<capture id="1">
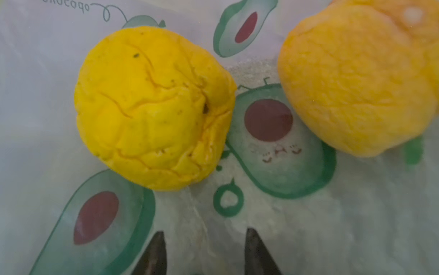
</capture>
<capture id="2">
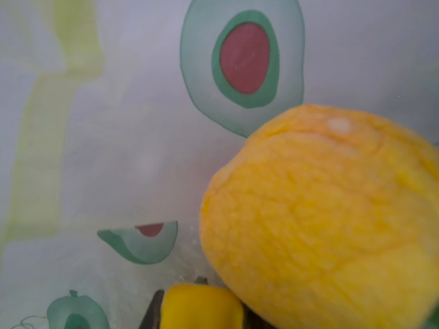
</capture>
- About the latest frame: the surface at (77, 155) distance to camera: 5.9 inches
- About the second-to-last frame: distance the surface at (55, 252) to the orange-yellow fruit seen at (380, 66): 6.3 inches
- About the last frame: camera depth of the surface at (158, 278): 4.6 inches
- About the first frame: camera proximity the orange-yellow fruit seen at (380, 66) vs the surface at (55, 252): The orange-yellow fruit seen at (380, 66)
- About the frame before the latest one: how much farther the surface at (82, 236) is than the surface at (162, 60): 1.4 inches
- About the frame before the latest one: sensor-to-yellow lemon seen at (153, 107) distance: 3.4 inches
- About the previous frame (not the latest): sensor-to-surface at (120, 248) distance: 4.7 inches
